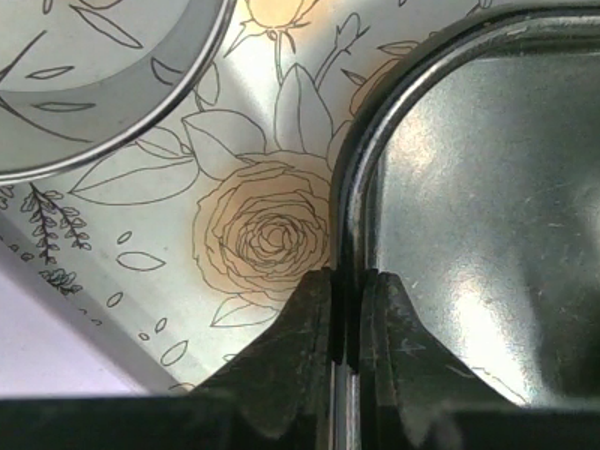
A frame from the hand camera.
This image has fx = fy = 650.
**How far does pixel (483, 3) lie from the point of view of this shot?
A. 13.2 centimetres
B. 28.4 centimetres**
A

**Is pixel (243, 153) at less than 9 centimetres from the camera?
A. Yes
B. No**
B

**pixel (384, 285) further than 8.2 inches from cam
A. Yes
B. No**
B

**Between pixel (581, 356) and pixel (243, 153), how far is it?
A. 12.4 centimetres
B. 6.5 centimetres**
A

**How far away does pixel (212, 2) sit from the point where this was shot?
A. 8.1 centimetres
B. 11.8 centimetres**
B

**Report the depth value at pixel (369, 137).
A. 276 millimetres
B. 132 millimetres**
B

